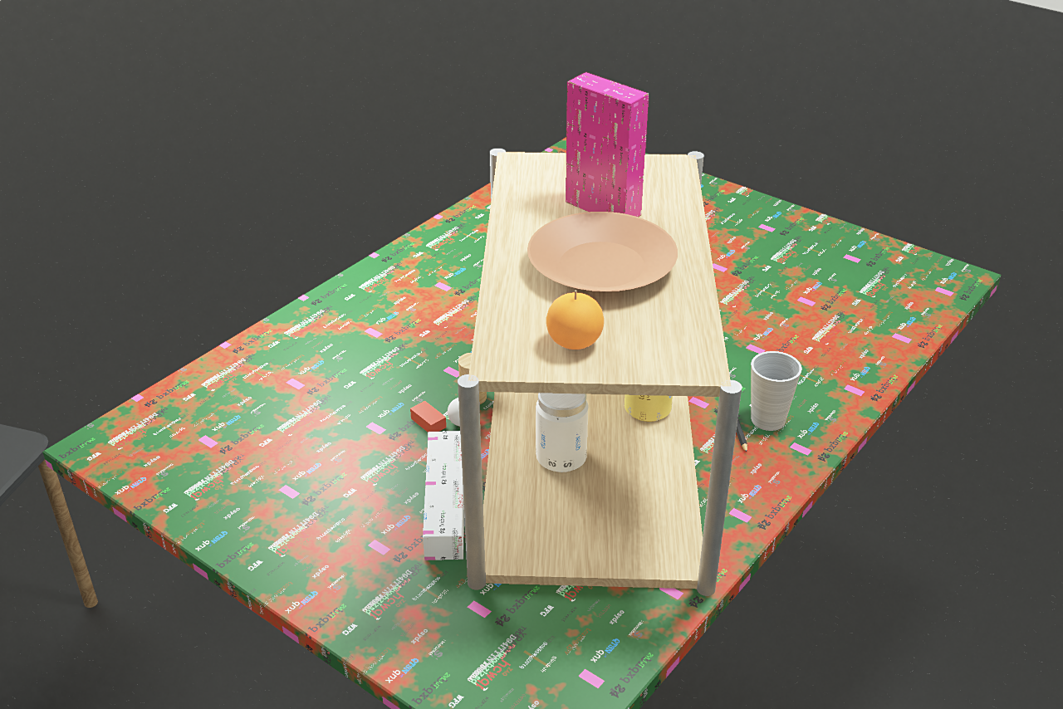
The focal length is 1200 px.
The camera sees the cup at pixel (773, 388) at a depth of 1.6 m.
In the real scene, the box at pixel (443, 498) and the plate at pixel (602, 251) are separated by 0.4 m, point to point.
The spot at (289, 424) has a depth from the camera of 1.7 m.
